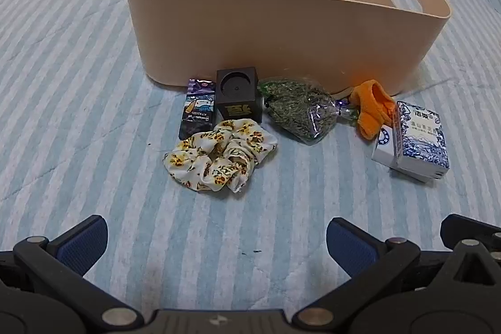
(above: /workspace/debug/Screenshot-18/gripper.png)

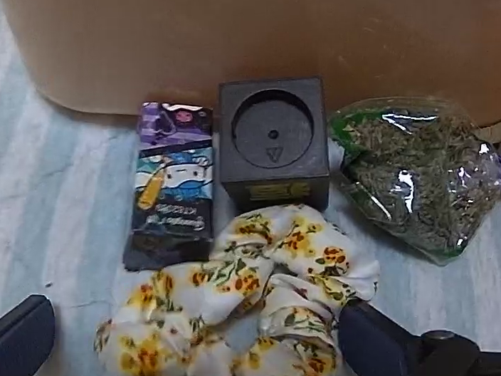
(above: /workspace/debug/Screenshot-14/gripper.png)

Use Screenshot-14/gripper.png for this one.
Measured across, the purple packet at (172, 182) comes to 24 millimetres.
